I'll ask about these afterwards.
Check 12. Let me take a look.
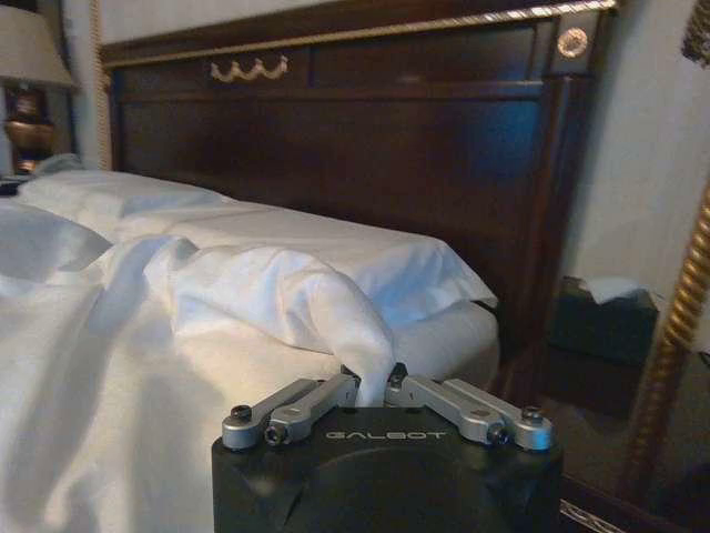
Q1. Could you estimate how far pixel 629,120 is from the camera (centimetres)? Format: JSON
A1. {"value_cm": 75.8}

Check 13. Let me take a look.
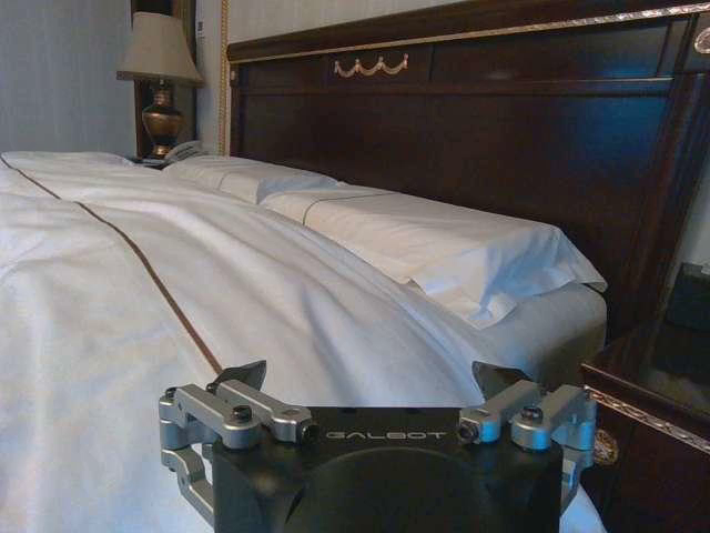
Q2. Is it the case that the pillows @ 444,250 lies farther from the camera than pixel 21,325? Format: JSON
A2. {"value": true}

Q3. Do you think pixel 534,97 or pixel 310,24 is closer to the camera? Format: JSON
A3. {"value": "pixel 534,97"}

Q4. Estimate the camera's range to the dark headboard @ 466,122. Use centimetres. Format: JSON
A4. {"value_cm": 119.2}

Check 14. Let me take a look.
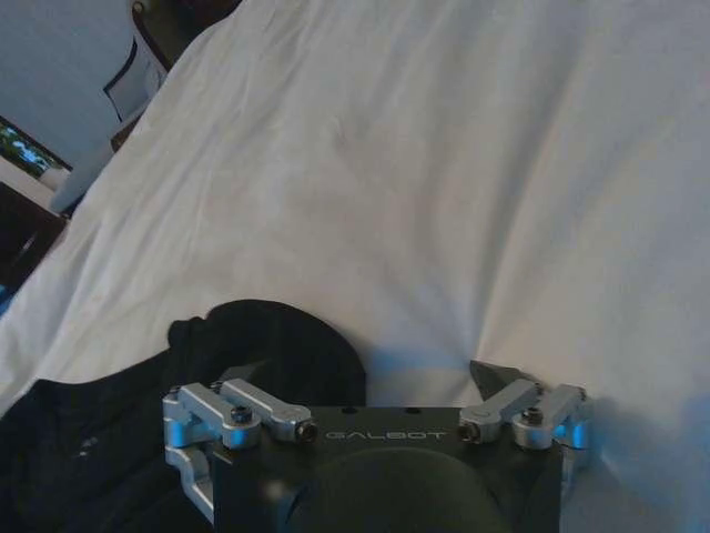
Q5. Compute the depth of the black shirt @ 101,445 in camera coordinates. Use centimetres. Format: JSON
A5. {"value_cm": 29.9}

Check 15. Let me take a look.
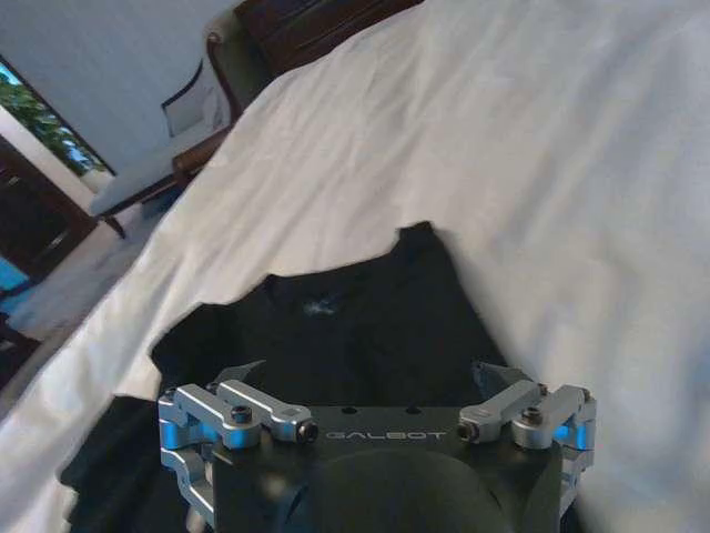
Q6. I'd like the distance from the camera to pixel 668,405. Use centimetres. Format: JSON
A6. {"value_cm": 21.9}

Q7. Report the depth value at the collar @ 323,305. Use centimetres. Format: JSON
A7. {"value_cm": 40.1}

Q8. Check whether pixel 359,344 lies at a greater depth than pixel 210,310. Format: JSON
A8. {"value": false}

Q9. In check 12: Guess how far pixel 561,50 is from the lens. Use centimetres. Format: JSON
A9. {"value_cm": 75.5}

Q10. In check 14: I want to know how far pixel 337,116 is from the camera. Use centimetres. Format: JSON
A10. {"value_cm": 39.2}

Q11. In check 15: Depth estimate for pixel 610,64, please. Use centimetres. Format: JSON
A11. {"value_cm": 44.7}

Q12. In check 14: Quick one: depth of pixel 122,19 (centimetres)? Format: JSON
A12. {"value_cm": 307.1}

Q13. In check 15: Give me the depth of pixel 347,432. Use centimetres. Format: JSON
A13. {"value_cm": 12.9}

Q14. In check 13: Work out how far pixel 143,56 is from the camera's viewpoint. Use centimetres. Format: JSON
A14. {"value_cm": 217.5}

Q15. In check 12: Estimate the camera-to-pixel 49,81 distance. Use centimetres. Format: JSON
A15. {"value_cm": 196.8}

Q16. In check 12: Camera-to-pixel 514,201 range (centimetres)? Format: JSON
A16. {"value_cm": 86.5}

